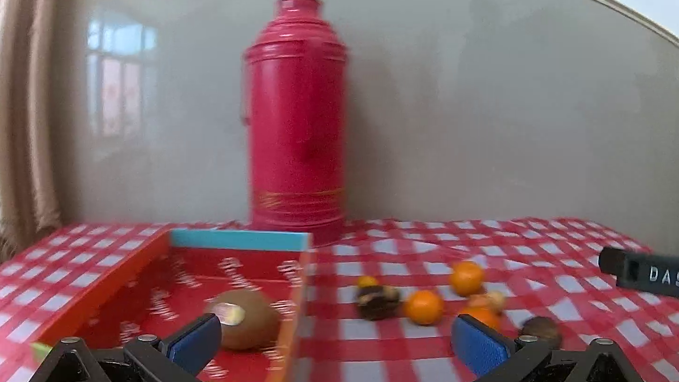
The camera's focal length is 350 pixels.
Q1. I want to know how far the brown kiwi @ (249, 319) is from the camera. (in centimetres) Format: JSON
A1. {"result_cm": 25.1}

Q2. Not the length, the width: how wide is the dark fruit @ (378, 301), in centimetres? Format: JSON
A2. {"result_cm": 3.9}

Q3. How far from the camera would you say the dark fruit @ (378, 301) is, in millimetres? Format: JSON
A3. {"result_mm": 306}

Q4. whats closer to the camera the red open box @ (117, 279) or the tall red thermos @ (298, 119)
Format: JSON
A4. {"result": "red open box"}

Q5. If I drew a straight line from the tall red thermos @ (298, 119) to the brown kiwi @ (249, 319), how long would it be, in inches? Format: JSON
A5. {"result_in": 10.9}

